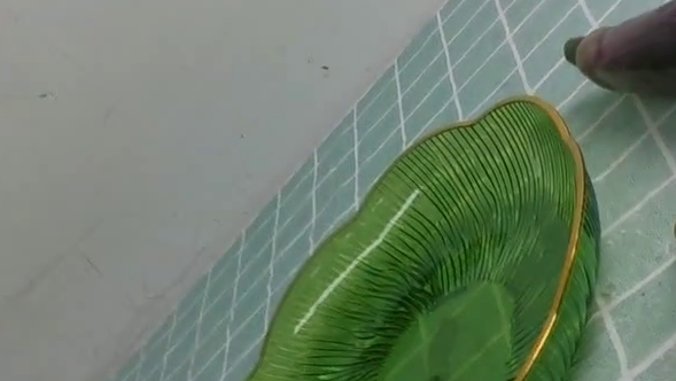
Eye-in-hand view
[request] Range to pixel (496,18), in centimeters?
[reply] 67.2
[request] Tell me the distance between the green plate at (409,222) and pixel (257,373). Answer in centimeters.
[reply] 11.1
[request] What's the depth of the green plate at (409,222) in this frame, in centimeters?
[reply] 52.8
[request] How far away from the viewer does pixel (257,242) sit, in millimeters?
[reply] 823
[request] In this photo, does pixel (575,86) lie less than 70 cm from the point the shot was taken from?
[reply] yep
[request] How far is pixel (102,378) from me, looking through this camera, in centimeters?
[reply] 95.5
